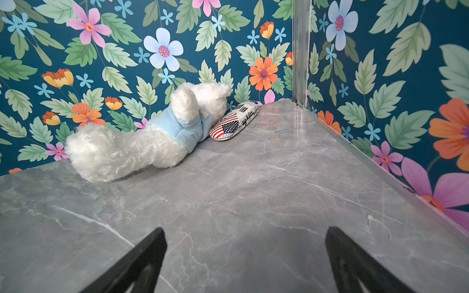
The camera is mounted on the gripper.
(1) Give the straight-line distance between the white plush bear near x=106, y=153 and the tool tip.
Solution: 20.7 cm.
